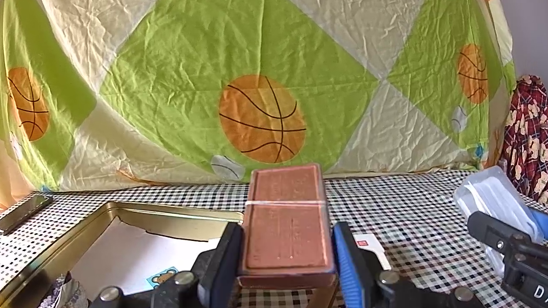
The distance separating the reddish-brown flat box seen at 287,220 and the white card seen at 367,241 is roughly 0.18 m.
The reddish-brown flat box seen at 287,220 has a width of 0.04 m.
The actual distance between the plastic box seen at 487,194 and the gold tin seen at 96,212 is close to 0.41 m.
